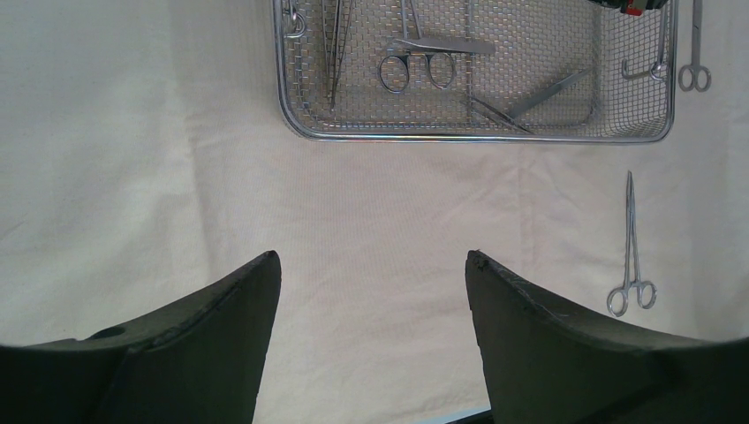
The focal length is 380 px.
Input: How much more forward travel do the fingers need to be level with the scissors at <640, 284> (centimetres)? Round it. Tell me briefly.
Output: I'd say 13 cm.
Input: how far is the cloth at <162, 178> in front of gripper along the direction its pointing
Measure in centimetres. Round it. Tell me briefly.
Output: I'd say 11 cm.
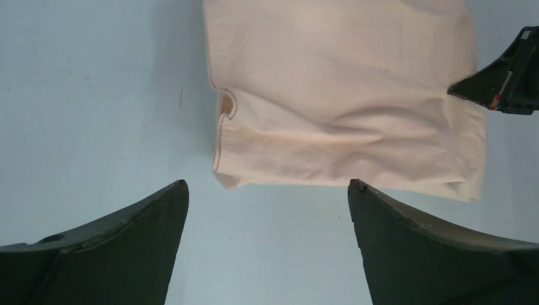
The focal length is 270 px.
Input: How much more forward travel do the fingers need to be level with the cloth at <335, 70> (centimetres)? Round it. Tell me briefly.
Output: I'd say 25 cm.
